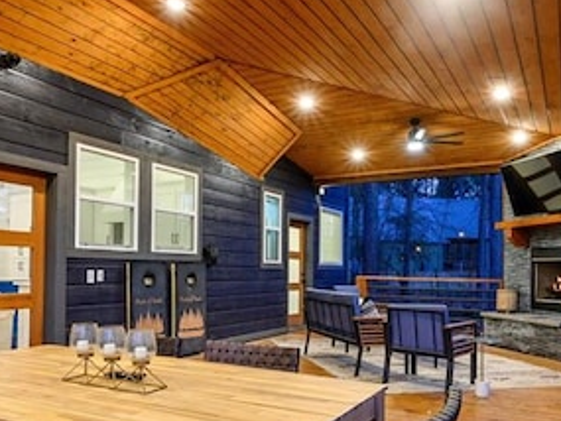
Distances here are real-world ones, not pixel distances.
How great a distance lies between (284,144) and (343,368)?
342 cm

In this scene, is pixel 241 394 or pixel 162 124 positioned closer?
pixel 241 394

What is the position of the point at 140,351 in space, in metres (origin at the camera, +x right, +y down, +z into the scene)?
(-0.52, 0.52, 1.91)

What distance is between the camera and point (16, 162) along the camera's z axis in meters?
4.70

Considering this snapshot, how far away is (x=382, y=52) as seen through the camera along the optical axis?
4840mm

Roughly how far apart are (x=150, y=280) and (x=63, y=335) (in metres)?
1.39

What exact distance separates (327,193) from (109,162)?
711cm

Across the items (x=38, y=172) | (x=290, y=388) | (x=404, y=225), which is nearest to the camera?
(x=290, y=388)

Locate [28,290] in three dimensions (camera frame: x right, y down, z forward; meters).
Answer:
(-2.42, 0.78, 4.97)

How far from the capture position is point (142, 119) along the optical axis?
6.17 meters

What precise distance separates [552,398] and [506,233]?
152 inches

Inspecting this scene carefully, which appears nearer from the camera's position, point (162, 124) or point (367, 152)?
point (162, 124)

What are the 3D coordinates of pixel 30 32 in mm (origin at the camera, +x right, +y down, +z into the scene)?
(-2127, -1480, 4637)

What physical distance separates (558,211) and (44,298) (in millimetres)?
6375

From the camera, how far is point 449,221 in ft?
60.5

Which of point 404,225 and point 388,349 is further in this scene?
point 404,225

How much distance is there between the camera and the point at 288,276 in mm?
9326

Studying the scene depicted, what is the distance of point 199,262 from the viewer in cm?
690

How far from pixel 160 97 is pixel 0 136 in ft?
6.46

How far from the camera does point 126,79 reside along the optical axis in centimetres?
571

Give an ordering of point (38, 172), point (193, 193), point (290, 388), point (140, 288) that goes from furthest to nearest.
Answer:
point (193, 193) > point (140, 288) > point (38, 172) > point (290, 388)

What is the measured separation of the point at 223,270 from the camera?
7.43 meters

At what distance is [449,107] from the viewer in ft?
20.9
